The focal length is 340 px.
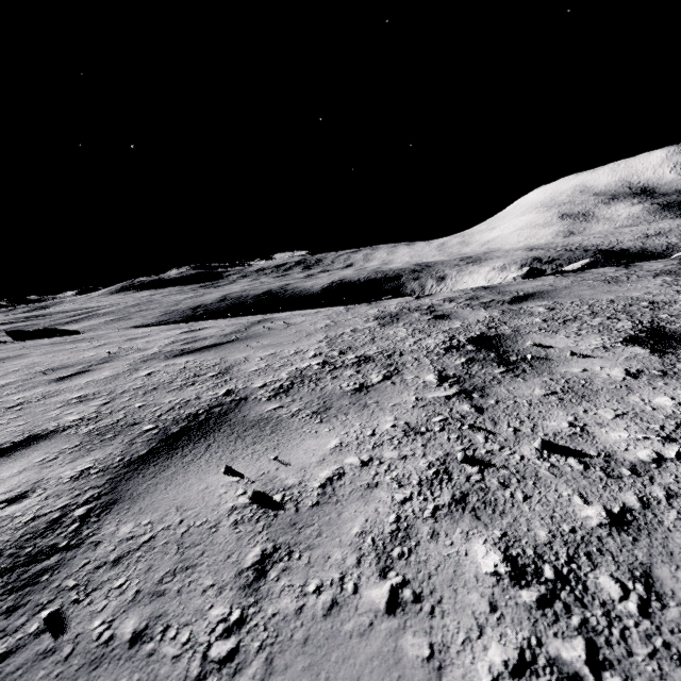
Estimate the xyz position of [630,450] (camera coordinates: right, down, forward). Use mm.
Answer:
(999, 379, 1173)

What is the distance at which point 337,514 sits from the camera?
1062 mm

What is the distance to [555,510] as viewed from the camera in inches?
37.9

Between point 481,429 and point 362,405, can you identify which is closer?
point 481,429

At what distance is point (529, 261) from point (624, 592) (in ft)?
279

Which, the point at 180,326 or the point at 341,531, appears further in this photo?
the point at 180,326

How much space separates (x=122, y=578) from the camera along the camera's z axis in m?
0.93

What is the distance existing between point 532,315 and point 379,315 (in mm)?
1923

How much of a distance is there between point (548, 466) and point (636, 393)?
80 cm

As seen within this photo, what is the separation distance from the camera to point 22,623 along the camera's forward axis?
2.76 ft

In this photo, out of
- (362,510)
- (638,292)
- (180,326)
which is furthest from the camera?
(180,326)

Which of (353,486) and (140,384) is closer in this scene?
(353,486)

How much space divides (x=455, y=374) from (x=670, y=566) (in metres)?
1.39

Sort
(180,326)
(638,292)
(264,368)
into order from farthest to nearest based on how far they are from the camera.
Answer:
(180,326)
(638,292)
(264,368)

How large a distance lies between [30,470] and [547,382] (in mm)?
2618

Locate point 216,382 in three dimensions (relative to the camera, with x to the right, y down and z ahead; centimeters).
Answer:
(-96, 33, 264)

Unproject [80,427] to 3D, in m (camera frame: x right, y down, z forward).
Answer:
(-1.60, 0.53, 2.10)

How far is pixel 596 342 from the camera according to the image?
2.36m

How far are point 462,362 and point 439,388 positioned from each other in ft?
1.63

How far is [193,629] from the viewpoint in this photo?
30.2 inches

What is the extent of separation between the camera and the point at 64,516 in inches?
48.8

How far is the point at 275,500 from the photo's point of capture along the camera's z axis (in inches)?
45.9

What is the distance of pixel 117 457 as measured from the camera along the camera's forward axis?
164 centimetres
